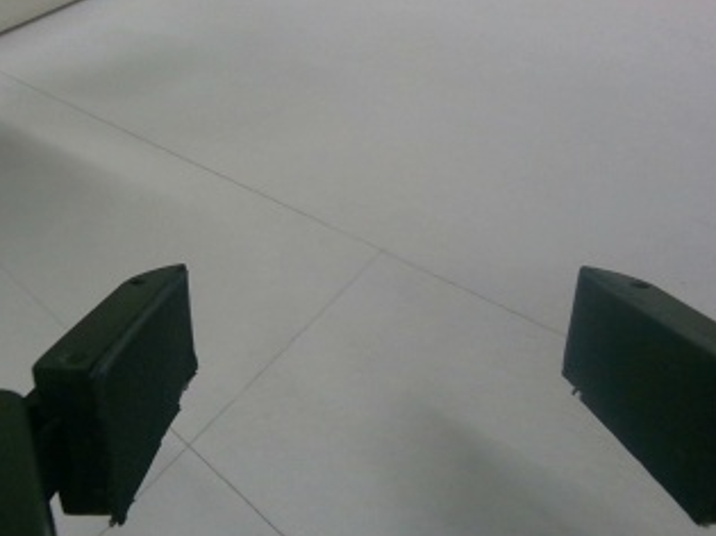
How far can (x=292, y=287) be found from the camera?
0.579 feet

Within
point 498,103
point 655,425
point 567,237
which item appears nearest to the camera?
point 655,425

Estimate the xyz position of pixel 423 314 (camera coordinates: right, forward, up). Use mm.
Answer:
(21, 164, -15)

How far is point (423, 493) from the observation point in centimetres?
12.6

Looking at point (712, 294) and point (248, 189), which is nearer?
point (712, 294)

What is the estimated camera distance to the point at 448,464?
131mm

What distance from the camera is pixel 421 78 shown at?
0.269 m

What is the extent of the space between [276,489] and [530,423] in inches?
2.79

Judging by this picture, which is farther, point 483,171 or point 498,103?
point 498,103

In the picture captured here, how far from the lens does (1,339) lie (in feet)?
0.566

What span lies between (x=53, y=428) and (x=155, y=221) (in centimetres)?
15.8

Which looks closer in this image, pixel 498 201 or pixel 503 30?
pixel 498 201

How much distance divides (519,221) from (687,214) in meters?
0.059

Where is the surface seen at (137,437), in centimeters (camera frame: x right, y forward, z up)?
(-3.4, 7.4, -2.6)

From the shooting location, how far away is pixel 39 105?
0.296m

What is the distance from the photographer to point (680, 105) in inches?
9.02

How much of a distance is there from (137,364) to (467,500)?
9.0 centimetres

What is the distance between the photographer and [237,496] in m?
0.129

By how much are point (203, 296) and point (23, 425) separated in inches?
4.76

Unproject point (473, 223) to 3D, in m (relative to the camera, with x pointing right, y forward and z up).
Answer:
(0.044, 0.189, 0.017)

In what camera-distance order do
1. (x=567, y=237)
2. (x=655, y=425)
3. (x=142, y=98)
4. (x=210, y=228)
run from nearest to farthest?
1. (x=655, y=425)
2. (x=567, y=237)
3. (x=210, y=228)
4. (x=142, y=98)

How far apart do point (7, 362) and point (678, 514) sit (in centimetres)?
20.4

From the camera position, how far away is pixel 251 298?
17.5 cm
